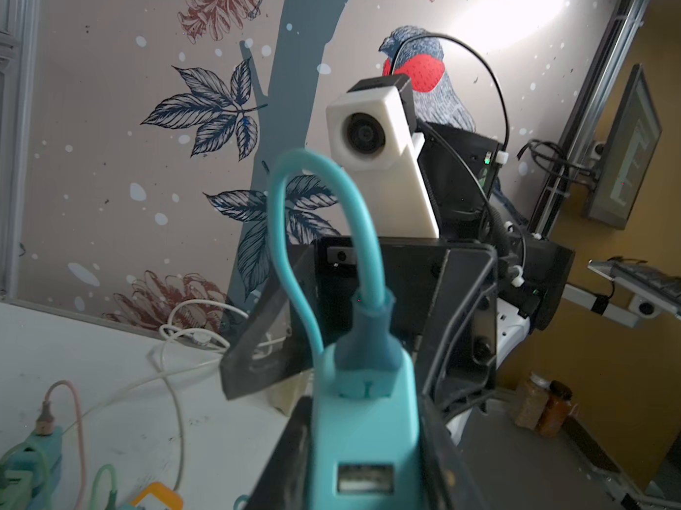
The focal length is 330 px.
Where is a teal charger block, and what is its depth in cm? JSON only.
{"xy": [366, 478], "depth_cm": 7.2}
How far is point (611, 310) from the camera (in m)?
0.673
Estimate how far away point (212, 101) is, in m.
0.600
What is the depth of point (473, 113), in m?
0.644
